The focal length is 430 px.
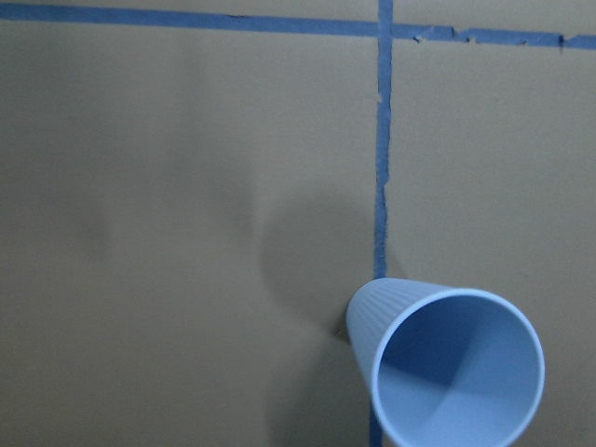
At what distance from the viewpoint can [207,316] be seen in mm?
289

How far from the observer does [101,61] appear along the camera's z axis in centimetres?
27.3

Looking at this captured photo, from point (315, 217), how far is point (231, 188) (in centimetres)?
5.9

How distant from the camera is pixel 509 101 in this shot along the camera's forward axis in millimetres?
300

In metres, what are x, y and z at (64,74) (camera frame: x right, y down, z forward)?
(-0.147, -0.095, 0.271)

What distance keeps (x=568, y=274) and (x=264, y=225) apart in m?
0.22

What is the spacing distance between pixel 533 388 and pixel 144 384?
231 millimetres

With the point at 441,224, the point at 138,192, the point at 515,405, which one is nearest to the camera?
the point at 515,405

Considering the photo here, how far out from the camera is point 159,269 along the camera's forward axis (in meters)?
0.28

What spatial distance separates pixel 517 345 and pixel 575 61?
0.705ft

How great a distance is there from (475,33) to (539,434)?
0.29 m

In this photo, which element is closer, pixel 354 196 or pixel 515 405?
pixel 515 405

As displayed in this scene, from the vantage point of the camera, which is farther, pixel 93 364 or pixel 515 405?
pixel 93 364

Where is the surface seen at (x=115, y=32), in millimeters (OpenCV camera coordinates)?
(-115, -122, 272)

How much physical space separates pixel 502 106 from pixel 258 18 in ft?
0.58

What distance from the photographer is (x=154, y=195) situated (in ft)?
0.92

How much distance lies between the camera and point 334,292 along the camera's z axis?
0.974 feet

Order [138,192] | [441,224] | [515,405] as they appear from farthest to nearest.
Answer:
1. [441,224]
2. [138,192]
3. [515,405]

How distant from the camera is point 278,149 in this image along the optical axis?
28.7cm

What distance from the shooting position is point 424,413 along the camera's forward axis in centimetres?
23.3

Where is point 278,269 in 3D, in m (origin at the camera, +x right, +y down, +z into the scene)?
(-0.013, 0.029, 0.292)

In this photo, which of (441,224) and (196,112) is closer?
(196,112)

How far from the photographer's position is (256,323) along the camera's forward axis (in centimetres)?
29.3
